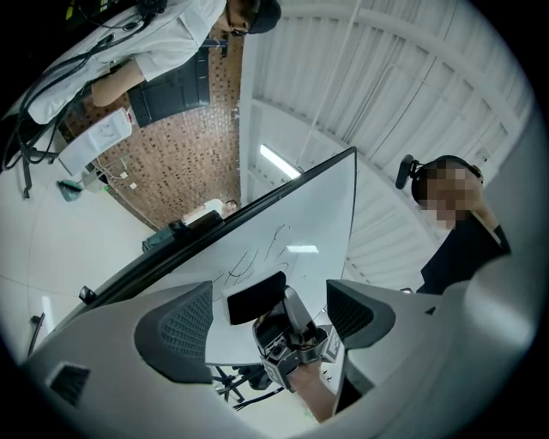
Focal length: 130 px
**Question:** Ranking point 283,147 and the eraser at 256,298 by distance from the camera, which comes out farther?
a. the eraser at 256,298
b. point 283,147
**Answer:** b

**Question:** What's the camera depth reading for point 236,152?
a. 759 centimeters
b. 1307 centimeters
c. 256 centimeters
d. 441 centimeters
**Answer:** c

**Question:** How far away does point 376,261 sit from the point where this was shot?
a. 196 centimeters
b. 121 centimeters
**Answer:** a

**Question:** How far is point 381,153 from me, looking through this camera?
a. 116 centimeters
b. 55 centimeters
**Answer:** a

**Question:** What is the direct line distance between the eraser at 256,298 and point 376,261?
a. 65 centimeters
b. 273 centimeters
c. 133 centimeters
**Answer:** b

